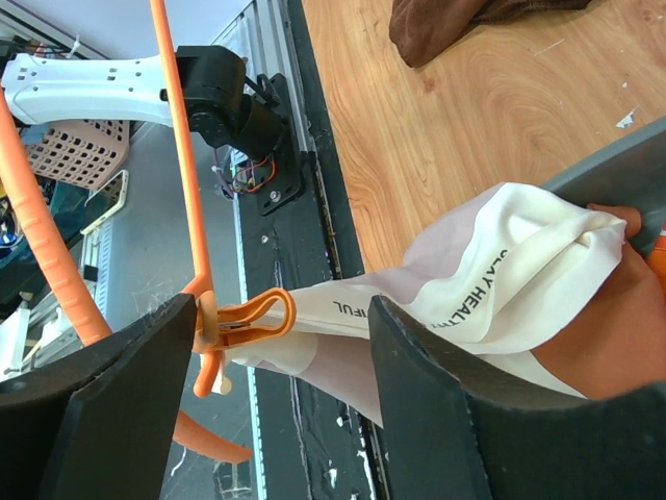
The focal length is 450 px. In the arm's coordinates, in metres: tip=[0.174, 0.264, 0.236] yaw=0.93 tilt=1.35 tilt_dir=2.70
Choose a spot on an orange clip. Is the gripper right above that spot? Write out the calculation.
Orange clip: at (240, 332)
Spot straight below the gripper: (509, 376)
Offset right in the picture ≈ -0.013 m
Offset up in the picture ≈ -0.009 m (measured in the arm's xy plane; from this camera angle, the point appears above the landing spot)
Picture right, in the arm's axes = (cos(yaw), sin(yaw)) = (cos(0.93), sin(0.93)) = (0.598, 0.802)
Picture up, in the arm's axes = (-sin(yaw), cos(yaw)) = (-0.802, 0.598)
Move = offset right · picture right + offset up · picture up = -0.013 · (0.598, 0.802) + (-0.009) · (-0.802, 0.598) = (-0.001, -0.016) m
Goal = tip + move = (0.174, 0.264) + (-0.001, -0.016) = (0.173, 0.248) m
Length of the move = √((-0.001)² + (-0.016)²) = 0.016 m
Lined up (within 0.02 m)? 0.016 < 0.02, so yes
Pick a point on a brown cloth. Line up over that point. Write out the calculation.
Brown cloth: at (428, 21)
Spot straight below the gripper: (509, 376)
Offset right in the picture ≈ -0.008 m
Offset up in the picture ≈ 0.320 m
Picture right, in the arm's axes = (cos(yaw), sin(yaw)) = (cos(0.93), sin(0.93)) = (0.598, 0.802)
Picture up, in the arm's axes = (-sin(yaw), cos(yaw)) = (-0.802, 0.598)
Move = offset right · picture right + offset up · picture up = -0.008 · (0.598, 0.802) + 0.320 · (-0.802, 0.598) = (-0.261, 0.185) m
Goal = tip + move = (0.174, 0.264) + (-0.261, 0.185) = (-0.087, 0.449) m
Length of the move = √((-0.261)² + 0.185²) = 0.320 m
Lined up already (within 0.02 m)? 0.320 ≥ 0.02, so no
